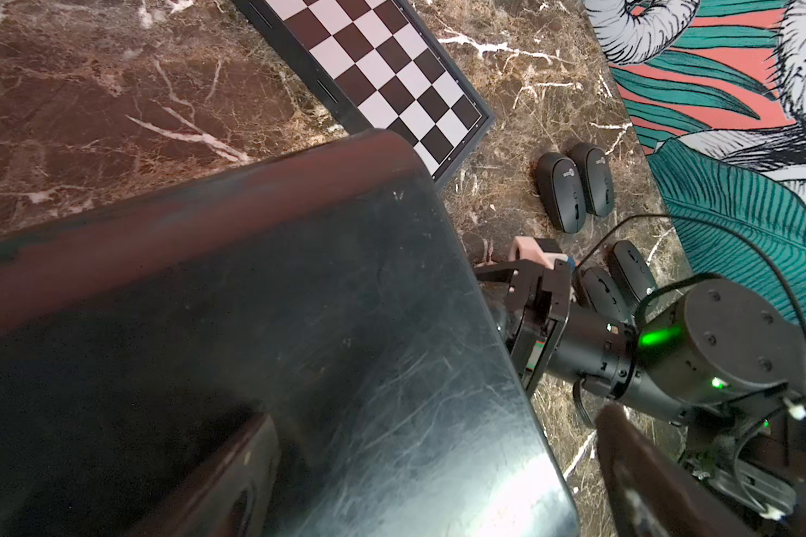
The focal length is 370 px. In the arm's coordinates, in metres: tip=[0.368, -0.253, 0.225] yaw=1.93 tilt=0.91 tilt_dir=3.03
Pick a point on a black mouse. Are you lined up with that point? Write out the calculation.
Black mouse: at (557, 174)
Where the gripper would land if lowered straight down: (394, 416)
Offset right in the picture ≈ 0.269 m
Offset up in the picture ≈ 0.200 m
Picture right, in the arm's axes = (cos(yaw), sin(yaw)) = (cos(1.93), sin(1.93)) = (-0.352, 0.936)
Picture up, in the arm's axes = (-sin(yaw), cos(yaw)) = (-0.936, -0.352)
Move = offset right × picture right + offset up × picture up = 0.269 × (-0.352, 0.936) + 0.200 × (-0.936, -0.352) = (-0.282, 0.181) m
Target = tip + move = (0.368, -0.253) + (-0.282, 0.181) = (0.086, -0.072) m
Distance to move = √((-0.282)² + 0.181²) = 0.335 m
Lined up (within 0.02 m)? 0.335 ≥ 0.02, so no
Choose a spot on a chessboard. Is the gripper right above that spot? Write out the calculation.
Chessboard: at (369, 54)
Where the gripper would land if lowered straight down: (394, 416)
Offset right in the picture ≈ 0.032 m (as if seen from straight overhead; perspective puts the point's pixel left of the landing spot)
Offset up in the picture ≈ 0.252 m
Picture right, in the arm's axes = (cos(yaw), sin(yaw)) = (cos(1.93), sin(1.93)) = (-0.352, 0.936)
Picture up, in the arm's axes = (-sin(yaw), cos(yaw)) = (-0.936, -0.352)
Move = offset right × picture right + offset up × picture up = 0.032 × (-0.352, 0.936) + 0.252 × (-0.936, -0.352) = (-0.247, -0.059) m
Target = tip + move = (0.368, -0.253) + (-0.247, -0.059) = (0.121, -0.312) m
Distance to move = √((-0.247)² + (-0.059)²) = 0.254 m
Lined up (within 0.02 m)? 0.254 ≥ 0.02, so no
